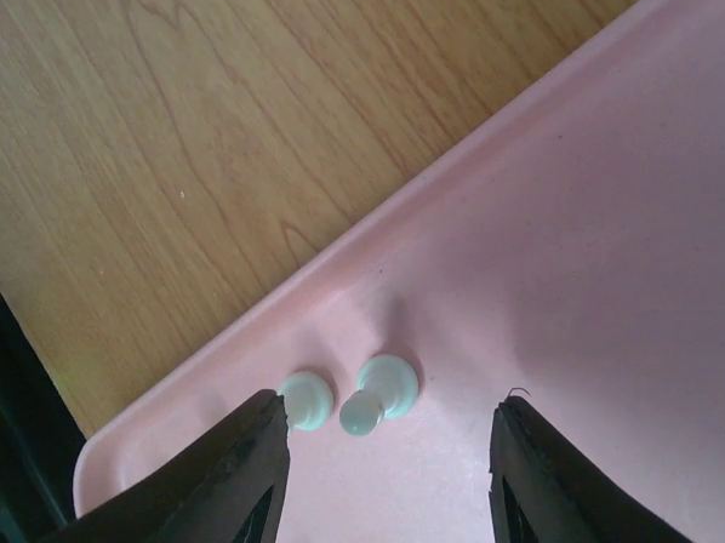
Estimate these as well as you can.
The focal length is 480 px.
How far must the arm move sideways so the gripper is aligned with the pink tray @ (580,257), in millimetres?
Roughly 40 mm right for the pink tray @ (580,257).
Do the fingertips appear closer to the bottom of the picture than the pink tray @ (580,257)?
Yes.
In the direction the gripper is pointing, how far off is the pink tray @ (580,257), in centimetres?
Roughly 2.0 cm ahead of the tips.
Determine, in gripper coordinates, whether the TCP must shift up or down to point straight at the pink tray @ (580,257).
In the gripper's frame, pointing straight at the pink tray @ (580,257) requires the gripper to move up.
